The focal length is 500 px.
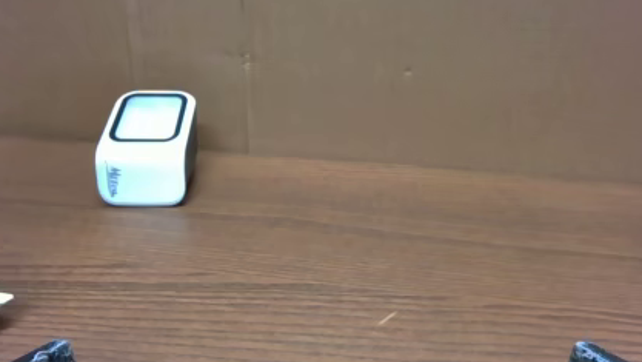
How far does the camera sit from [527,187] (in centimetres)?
59.1

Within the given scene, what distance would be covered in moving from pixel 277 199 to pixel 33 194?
26.7 cm

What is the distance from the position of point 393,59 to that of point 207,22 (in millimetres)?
227

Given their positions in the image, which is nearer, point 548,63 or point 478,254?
point 478,254

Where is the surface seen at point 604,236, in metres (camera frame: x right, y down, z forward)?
(0.281, 0.055, 0.493)

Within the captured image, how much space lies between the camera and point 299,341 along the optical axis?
35.4cm

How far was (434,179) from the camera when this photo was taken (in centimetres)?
60.2

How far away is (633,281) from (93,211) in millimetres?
514

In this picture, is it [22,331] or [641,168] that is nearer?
[22,331]

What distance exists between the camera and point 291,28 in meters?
0.59

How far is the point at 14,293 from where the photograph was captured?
0.39 metres

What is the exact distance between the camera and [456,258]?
0.45 meters

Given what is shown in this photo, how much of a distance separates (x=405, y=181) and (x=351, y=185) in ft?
0.22

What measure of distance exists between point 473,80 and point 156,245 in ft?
1.30

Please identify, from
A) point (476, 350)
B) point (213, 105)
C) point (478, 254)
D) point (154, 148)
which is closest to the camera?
point (476, 350)

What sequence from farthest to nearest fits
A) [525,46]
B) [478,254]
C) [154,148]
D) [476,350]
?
[525,46] > [154,148] > [478,254] > [476,350]

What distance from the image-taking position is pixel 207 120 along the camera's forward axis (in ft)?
2.15

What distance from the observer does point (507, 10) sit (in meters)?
0.55

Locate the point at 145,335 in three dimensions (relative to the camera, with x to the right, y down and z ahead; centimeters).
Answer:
(-12.5, 11.0, 35.4)

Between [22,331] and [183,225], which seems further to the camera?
[183,225]

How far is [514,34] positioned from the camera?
0.56m

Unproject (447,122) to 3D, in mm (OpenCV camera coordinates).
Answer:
(154, -71, 610)

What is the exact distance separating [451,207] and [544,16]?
0.23 meters
